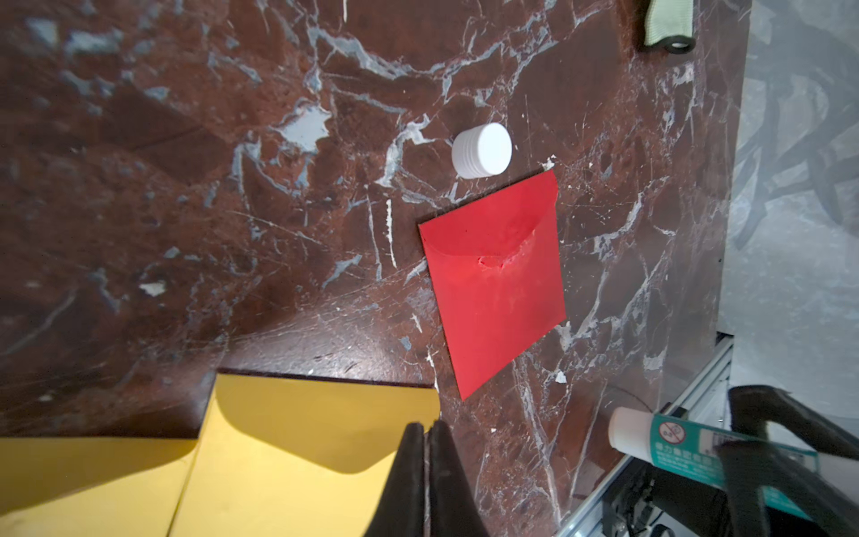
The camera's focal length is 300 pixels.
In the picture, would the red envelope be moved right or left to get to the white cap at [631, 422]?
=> right
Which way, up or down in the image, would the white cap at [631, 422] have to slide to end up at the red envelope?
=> up
